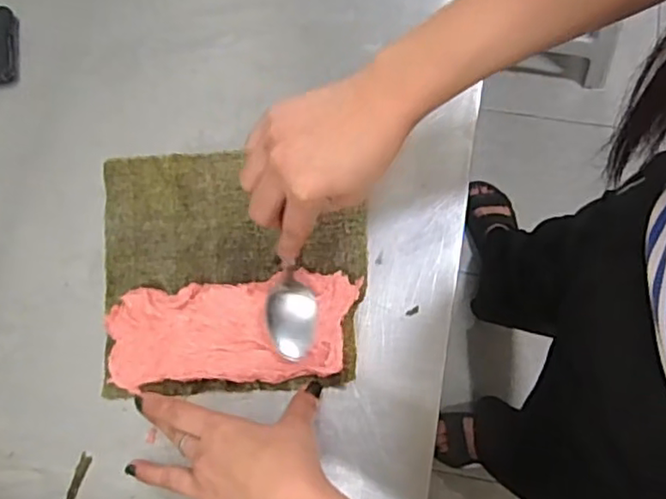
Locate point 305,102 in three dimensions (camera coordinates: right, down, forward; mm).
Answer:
(-16, -88, 375)

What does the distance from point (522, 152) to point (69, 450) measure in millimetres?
1142

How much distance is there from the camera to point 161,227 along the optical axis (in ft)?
1.637

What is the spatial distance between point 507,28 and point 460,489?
39.39 inches

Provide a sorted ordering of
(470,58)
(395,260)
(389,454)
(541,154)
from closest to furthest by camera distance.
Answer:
(470,58), (389,454), (395,260), (541,154)

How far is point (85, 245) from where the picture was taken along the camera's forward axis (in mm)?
505

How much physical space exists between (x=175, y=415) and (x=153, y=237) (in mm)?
147

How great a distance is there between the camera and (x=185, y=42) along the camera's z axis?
56.6 centimetres

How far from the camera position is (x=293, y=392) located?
452mm

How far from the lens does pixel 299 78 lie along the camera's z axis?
0.543 metres

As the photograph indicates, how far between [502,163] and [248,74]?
0.908m

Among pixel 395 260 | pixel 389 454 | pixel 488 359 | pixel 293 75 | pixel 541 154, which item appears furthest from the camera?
pixel 541 154

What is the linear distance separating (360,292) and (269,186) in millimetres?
120

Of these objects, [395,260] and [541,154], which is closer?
[395,260]

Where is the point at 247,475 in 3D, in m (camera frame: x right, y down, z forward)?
(-0.047, 0.126, 0.352)

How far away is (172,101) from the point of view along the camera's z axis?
54.4 centimetres

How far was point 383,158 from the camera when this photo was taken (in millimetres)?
368

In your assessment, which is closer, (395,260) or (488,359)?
(395,260)

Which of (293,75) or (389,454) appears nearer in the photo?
(389,454)

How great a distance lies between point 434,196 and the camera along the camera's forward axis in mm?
497

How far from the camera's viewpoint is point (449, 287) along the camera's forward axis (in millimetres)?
477

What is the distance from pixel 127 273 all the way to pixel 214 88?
6.95 inches

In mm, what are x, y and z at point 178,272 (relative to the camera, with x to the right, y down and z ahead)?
(-119, 17, 489)
